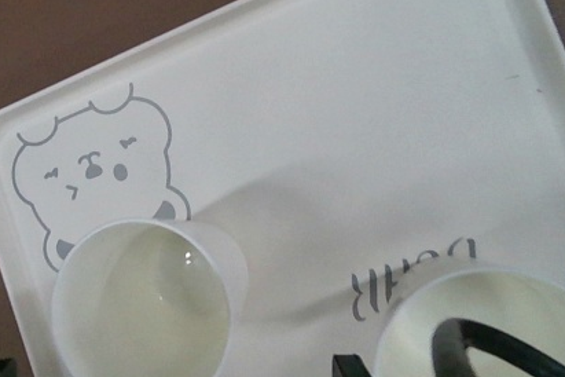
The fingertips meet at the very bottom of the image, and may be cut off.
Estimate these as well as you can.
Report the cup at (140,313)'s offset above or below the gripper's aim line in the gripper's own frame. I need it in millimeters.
down 29 mm
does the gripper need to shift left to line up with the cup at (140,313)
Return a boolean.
true
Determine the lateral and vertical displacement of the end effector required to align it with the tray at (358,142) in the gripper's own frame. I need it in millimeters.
right 86 mm; up 61 mm
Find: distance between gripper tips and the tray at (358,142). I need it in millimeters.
roughly 150 mm
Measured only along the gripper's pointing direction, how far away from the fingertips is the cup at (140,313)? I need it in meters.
roughly 0.115 m
